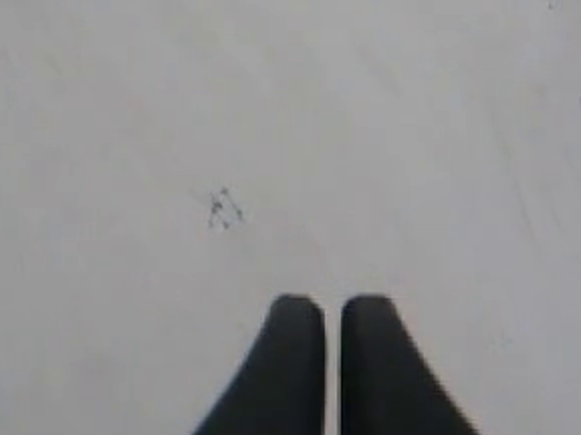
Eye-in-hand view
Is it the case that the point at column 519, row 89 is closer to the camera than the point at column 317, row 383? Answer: no
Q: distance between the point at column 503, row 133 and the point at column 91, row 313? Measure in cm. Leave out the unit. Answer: 14.1
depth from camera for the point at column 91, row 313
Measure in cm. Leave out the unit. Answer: 30.0
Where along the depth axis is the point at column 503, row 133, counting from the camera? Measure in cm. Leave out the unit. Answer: 32.4
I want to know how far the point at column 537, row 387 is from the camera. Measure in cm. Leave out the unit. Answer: 31.3
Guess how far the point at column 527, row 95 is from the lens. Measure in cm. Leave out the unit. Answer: 32.7
